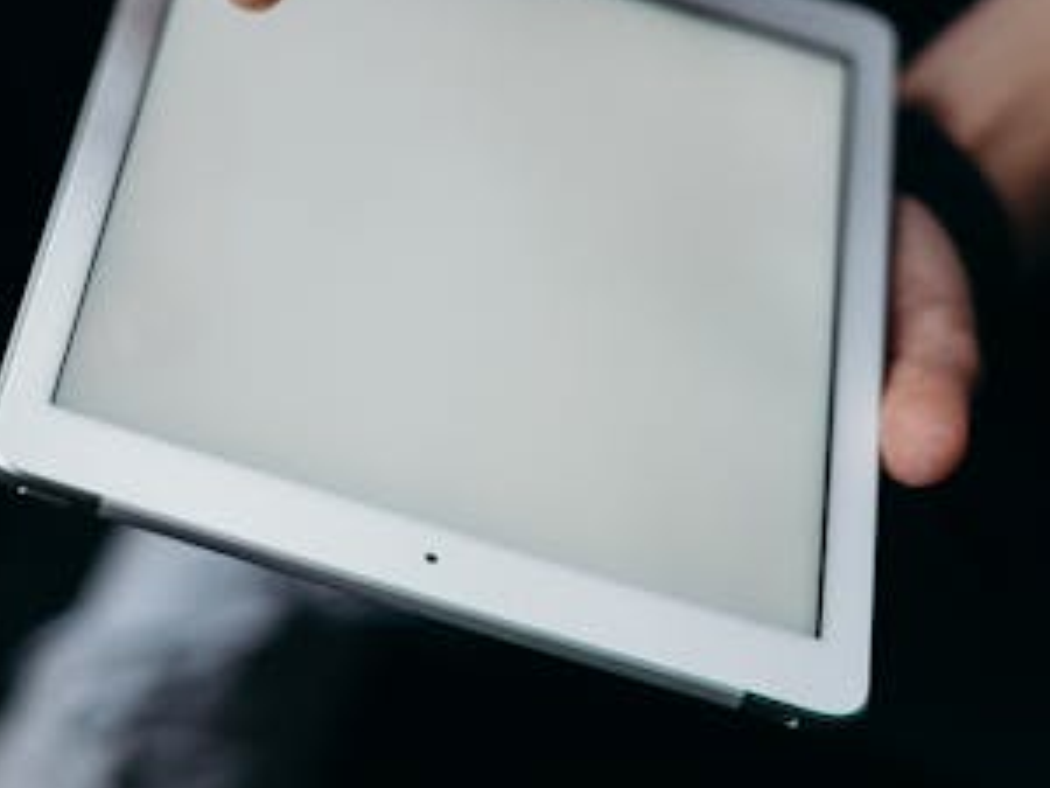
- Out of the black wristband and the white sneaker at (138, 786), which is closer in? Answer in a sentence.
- For the black wristband versus the white sneaker at (138, 786), closer to the camera is the black wristband.
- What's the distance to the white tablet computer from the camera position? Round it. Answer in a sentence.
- The distance from the camera to the white tablet computer is 76 cm.
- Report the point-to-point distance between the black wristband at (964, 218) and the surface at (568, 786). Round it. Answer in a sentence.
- The vector from the black wristband at (964, 218) to the surface at (568, 786) has a length of 40 cm.
